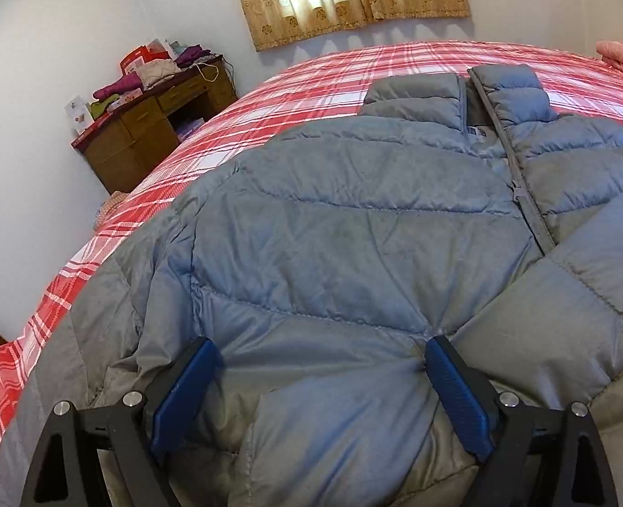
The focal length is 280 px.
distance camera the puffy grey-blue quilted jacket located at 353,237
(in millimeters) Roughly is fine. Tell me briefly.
It's 118 millimetres away.
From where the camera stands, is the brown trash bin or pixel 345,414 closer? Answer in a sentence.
I'd need a view that shows the brown trash bin, and this one doesn't.
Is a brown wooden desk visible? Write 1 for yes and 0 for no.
1
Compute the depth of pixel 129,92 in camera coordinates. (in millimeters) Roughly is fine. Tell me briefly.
I'd estimate 1229 millimetres.
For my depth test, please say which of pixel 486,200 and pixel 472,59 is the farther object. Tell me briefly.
The more distant is pixel 472,59.
